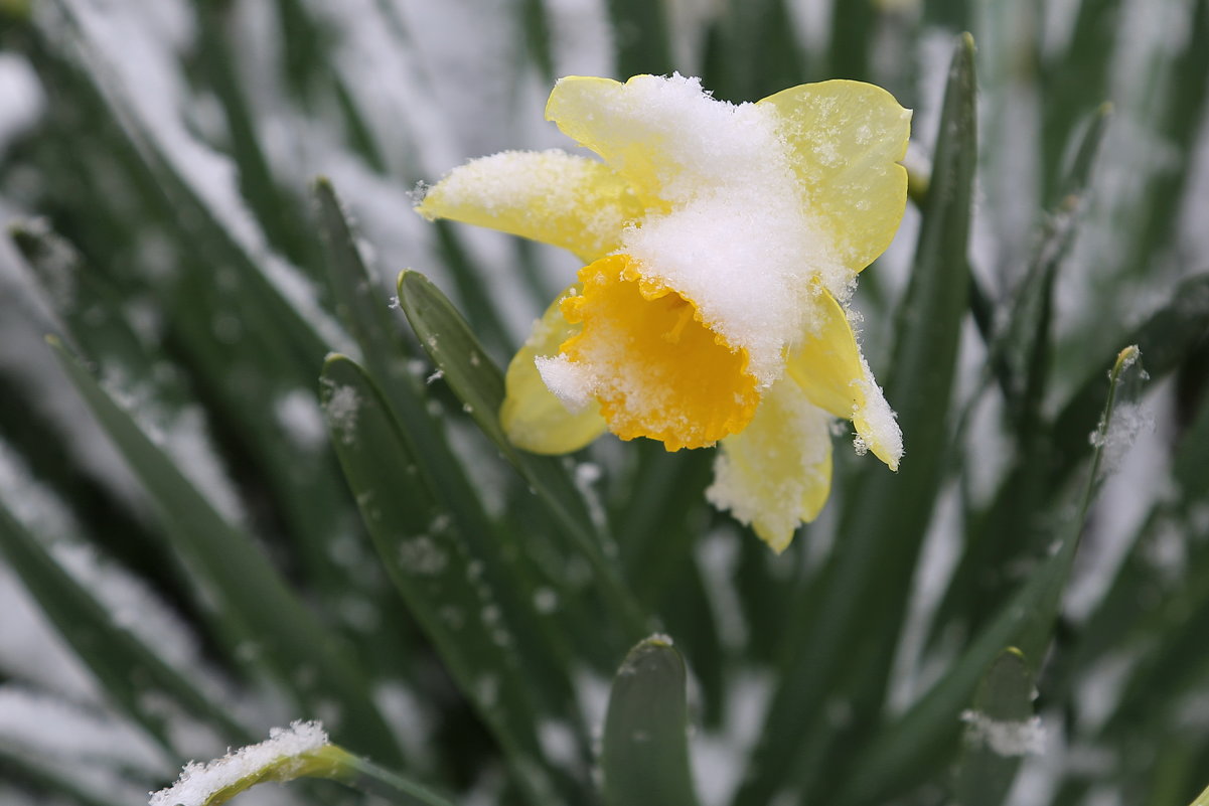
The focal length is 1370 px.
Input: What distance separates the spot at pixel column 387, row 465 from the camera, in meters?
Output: It's 0.229 m away.
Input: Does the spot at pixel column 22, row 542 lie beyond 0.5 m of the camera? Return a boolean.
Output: False
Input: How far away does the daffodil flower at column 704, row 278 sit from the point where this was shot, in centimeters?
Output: Roughly 19.9 cm from the viewpoint.
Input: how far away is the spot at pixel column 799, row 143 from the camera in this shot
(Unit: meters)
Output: Roughly 0.204 m from the viewpoint.
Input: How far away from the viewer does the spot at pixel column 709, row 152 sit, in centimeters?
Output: I'd estimate 20.5 cm.
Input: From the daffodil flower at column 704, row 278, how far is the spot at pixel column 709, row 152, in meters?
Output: Close to 0.020 m.
